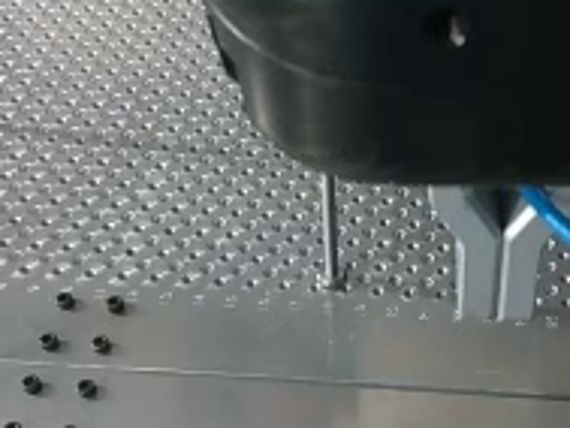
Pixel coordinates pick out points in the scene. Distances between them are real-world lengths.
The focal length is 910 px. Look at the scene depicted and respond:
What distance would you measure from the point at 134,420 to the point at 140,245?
13.2 cm

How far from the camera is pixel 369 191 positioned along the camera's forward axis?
640mm

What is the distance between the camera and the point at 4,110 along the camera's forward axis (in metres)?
0.718

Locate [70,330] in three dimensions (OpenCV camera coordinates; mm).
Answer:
(-126, 70, 571)

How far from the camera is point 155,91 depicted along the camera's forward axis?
726mm

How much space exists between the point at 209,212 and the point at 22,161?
5.59 inches

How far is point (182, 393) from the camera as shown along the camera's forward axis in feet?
1.752

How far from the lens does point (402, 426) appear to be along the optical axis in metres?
0.507

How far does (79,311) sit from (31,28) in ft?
1.000

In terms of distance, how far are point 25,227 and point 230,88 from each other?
0.617 feet

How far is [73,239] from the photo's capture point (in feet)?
2.043

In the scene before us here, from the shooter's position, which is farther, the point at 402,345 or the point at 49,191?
the point at 49,191

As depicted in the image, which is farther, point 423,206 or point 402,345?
point 423,206

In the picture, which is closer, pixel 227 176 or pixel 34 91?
pixel 227 176

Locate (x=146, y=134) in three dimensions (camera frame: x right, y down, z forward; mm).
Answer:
(-99, -58, 693)

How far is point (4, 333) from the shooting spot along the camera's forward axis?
0.573m

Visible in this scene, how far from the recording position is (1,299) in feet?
1.937

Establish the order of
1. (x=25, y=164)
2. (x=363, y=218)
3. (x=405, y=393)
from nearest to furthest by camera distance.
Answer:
(x=405, y=393) < (x=363, y=218) < (x=25, y=164)

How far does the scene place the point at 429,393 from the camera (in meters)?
0.522

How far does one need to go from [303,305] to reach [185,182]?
0.139 m

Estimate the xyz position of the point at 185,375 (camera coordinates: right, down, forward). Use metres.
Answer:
(-0.057, 0.094, 0.544)

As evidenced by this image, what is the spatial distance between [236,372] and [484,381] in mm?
145

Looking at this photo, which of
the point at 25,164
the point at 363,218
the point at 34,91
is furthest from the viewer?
the point at 34,91
